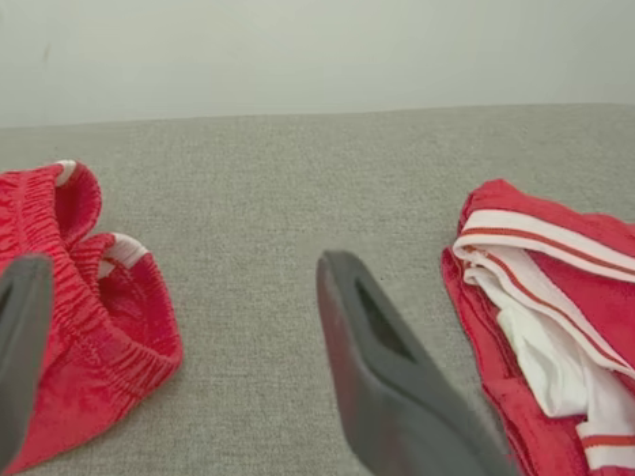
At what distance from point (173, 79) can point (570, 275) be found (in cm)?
44.2

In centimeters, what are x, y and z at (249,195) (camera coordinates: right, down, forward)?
(-3.8, -2.4, 36.3)

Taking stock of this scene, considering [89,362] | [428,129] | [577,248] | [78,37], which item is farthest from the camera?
[78,37]

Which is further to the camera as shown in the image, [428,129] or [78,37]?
[78,37]

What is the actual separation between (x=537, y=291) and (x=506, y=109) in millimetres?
245

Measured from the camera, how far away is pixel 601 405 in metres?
0.24

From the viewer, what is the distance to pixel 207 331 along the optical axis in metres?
0.28

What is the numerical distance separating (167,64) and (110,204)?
11.79 inches

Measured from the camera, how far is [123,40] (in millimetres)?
590

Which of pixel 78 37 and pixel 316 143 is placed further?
pixel 78 37

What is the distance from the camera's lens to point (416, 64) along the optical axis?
647mm

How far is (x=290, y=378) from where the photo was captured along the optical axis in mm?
258

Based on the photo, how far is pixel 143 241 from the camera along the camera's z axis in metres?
0.32

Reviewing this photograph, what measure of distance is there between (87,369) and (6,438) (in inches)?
5.75

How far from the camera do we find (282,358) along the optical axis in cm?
26.6

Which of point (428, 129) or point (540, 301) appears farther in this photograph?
point (428, 129)

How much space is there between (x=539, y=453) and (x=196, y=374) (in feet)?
0.40

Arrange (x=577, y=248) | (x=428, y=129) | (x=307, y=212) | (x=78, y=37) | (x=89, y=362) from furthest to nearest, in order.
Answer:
(x=78, y=37)
(x=428, y=129)
(x=307, y=212)
(x=577, y=248)
(x=89, y=362)

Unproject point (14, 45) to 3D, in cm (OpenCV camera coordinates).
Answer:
(-27.6, -17.8, 57.7)

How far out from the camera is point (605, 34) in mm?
659

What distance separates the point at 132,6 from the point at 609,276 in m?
0.46

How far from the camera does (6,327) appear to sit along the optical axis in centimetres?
8.7

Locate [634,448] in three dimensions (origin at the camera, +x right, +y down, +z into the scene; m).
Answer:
(0.102, 0.069, 0.232)
